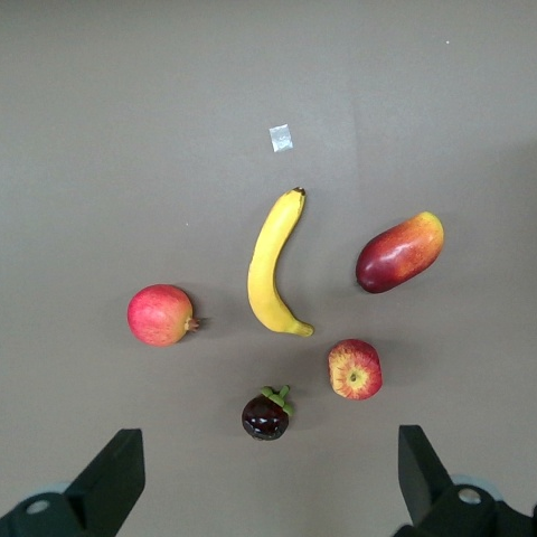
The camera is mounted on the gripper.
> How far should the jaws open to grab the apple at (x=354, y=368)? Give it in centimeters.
6.2cm
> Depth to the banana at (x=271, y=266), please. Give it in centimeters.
53.1cm
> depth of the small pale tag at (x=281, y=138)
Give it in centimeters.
53.7cm
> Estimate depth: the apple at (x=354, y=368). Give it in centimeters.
52.1cm
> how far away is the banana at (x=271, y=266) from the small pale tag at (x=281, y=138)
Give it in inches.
6.3in
